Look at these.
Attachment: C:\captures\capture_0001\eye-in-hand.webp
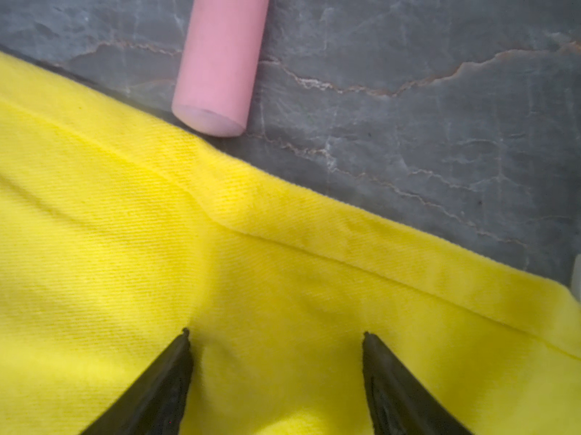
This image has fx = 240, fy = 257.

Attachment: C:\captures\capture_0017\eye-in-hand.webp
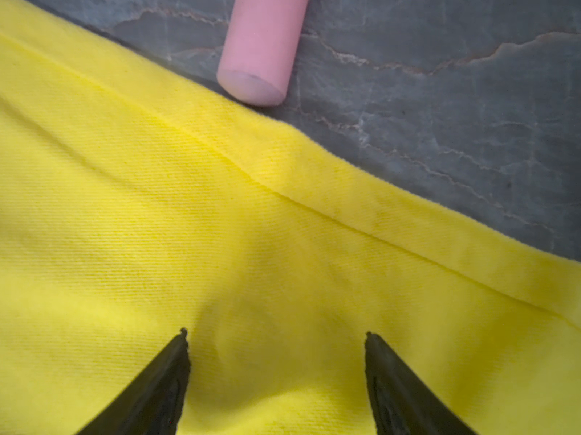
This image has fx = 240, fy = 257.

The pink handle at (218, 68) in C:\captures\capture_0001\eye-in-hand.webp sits 79 millimetres from the camera.
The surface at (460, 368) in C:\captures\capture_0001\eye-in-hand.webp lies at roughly 105 millimetres from the camera.
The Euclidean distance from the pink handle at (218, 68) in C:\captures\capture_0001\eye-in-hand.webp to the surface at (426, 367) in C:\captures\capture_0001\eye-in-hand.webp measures 131 millimetres.
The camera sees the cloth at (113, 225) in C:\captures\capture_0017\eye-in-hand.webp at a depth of 92 millimetres.
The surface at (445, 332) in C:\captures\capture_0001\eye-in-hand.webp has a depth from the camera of 105 millimetres.
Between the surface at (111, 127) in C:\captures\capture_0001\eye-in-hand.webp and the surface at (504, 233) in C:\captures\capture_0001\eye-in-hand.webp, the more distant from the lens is the surface at (504, 233) in C:\captures\capture_0001\eye-in-hand.webp.
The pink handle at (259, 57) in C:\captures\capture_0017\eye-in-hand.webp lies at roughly 82 millimetres from the camera.
